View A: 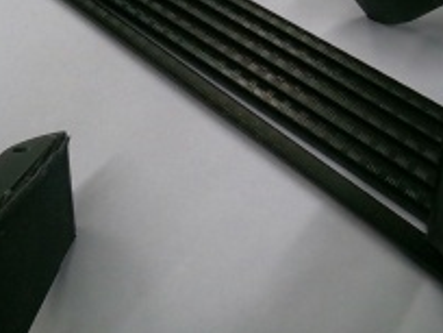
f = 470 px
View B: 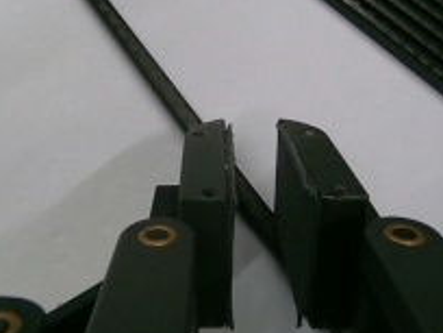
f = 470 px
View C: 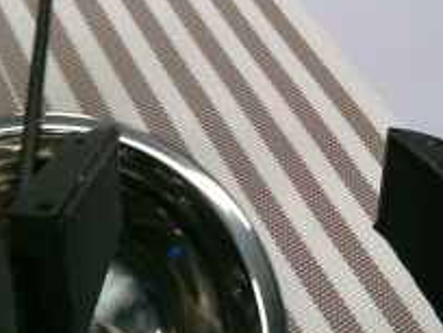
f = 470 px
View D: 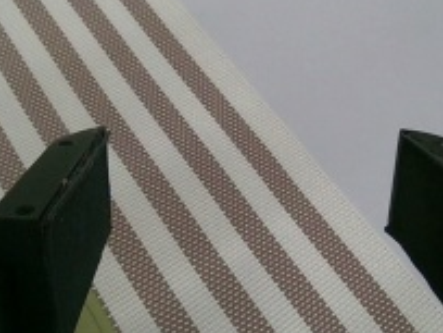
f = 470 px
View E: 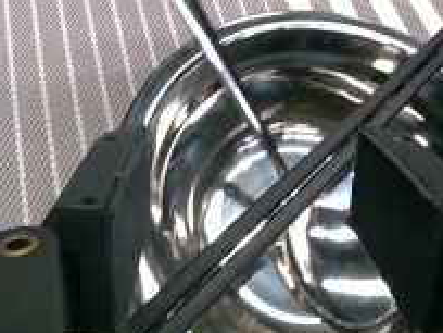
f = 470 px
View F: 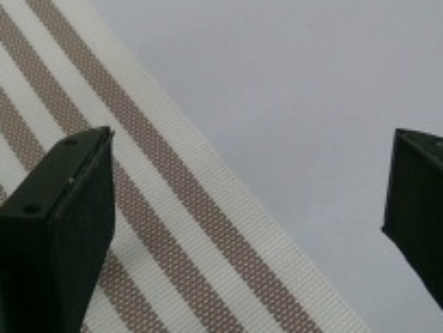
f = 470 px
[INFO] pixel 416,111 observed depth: 22.5 cm.
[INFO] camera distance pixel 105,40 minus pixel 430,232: 14.2 cm.
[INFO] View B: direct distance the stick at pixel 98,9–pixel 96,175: 4.8 cm.
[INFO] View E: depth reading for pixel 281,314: 17.0 cm.
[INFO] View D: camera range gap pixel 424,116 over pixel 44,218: 16.0 cm.
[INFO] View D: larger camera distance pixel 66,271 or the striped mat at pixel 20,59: The striped mat at pixel 20,59.
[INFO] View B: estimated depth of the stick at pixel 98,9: 12.5 cm.
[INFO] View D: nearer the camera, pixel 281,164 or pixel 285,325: Pixel 285,325.
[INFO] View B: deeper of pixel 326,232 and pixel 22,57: Pixel 22,57.
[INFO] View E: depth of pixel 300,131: 19.2 cm.
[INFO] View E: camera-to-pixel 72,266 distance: 7.3 cm.
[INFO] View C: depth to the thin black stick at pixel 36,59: 15.2 cm.
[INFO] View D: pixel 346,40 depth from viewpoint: 24.3 cm.
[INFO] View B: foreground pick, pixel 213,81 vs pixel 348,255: Pixel 348,255.
